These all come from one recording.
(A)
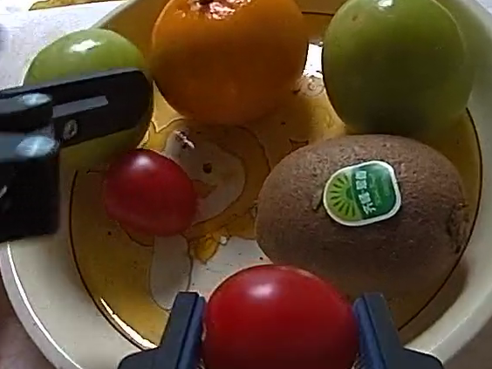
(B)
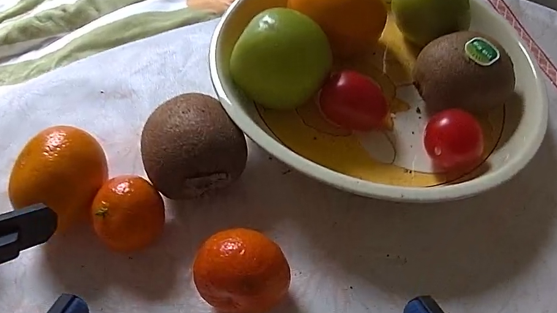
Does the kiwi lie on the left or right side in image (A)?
Right.
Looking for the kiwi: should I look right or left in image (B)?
Left.
